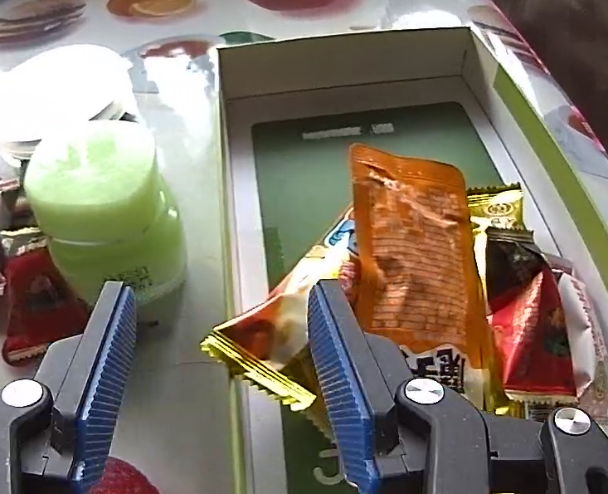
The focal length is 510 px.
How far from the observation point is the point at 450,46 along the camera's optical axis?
269 millimetres

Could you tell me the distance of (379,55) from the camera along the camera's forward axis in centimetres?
26.8

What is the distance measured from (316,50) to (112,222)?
0.15 meters

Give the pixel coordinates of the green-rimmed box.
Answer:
[232,178]

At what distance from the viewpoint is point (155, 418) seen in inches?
6.99

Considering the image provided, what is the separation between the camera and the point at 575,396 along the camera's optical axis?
0.15 m

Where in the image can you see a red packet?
(539, 328)

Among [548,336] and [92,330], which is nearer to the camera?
[92,330]

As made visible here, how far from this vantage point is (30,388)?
0.252ft

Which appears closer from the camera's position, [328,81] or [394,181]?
[394,181]

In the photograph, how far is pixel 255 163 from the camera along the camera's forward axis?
248 millimetres

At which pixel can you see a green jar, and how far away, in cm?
(104, 212), 15.7 cm

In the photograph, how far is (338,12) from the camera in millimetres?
342

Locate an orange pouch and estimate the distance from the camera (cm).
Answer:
[411,228], 18.2 cm

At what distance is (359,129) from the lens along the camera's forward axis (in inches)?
10.28

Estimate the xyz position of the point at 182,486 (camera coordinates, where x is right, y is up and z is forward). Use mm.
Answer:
(-39, -86, 163)

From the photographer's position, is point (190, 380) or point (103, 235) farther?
point (190, 380)

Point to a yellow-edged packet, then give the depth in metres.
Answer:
(269, 332), 0.153 metres

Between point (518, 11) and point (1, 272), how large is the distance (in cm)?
60.1

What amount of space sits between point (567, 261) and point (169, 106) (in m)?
0.23

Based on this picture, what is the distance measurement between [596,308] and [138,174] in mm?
186

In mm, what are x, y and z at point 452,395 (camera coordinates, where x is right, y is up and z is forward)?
(26, -26, 85)
